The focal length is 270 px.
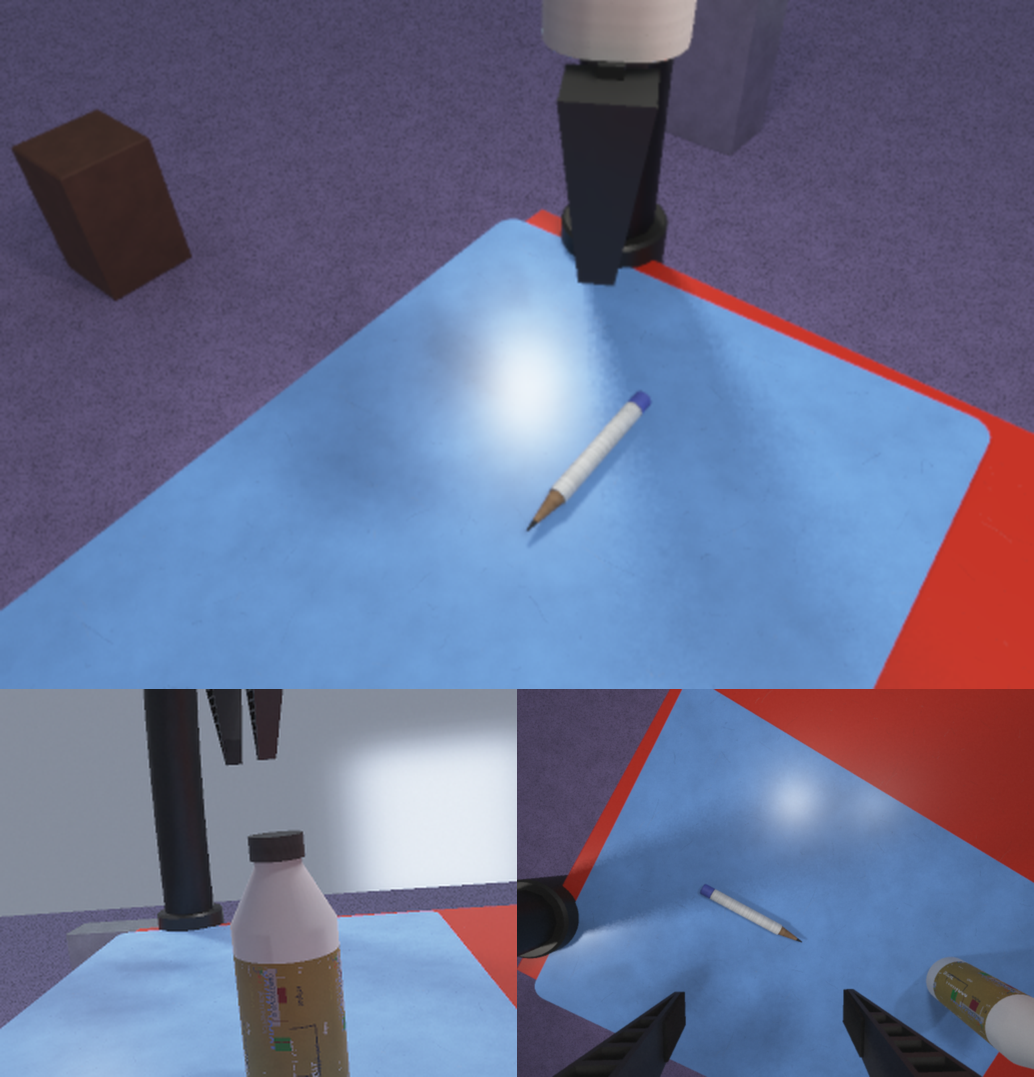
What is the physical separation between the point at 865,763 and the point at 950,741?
0.104 meters

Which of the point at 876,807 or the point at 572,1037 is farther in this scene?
the point at 572,1037

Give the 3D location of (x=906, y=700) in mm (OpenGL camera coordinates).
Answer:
(150, 209, -311)

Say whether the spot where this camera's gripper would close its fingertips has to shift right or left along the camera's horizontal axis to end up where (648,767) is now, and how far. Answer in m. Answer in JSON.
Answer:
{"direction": "left", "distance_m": 0.139}

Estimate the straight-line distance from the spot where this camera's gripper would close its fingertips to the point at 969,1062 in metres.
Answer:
0.391

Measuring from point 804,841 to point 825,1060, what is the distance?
0.280 metres

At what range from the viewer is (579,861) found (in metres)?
0.316

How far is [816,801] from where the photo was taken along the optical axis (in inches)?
12.50

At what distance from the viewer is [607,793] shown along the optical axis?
110.1 centimetres

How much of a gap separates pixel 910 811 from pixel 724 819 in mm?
221

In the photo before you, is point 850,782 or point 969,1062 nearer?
point 850,782

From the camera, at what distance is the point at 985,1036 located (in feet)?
0.838

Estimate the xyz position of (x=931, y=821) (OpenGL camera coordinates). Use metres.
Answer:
(0.186, 0.074, -0.325)

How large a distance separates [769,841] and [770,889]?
58mm

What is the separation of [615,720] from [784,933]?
47.84 inches

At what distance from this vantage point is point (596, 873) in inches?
12.47

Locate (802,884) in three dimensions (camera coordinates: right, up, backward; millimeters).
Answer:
(33, -1, -327)

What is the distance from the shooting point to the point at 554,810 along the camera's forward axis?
110.0 centimetres

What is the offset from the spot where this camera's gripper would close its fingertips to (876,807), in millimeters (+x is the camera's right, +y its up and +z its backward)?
(124, 148, -192)

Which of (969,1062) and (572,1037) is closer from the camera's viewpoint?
(969,1062)

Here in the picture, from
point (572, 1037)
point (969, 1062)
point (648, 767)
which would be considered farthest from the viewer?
point (572, 1037)

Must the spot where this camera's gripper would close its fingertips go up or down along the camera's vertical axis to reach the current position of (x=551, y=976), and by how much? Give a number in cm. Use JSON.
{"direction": "down", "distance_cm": 5.4}

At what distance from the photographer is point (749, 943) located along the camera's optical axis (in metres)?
0.332

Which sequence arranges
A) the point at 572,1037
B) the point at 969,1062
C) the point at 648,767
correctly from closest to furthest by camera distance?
1. the point at 648,767
2. the point at 969,1062
3. the point at 572,1037

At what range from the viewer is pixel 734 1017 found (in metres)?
0.340

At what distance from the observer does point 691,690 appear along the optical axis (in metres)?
0.300

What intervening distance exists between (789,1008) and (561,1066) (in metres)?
1.461
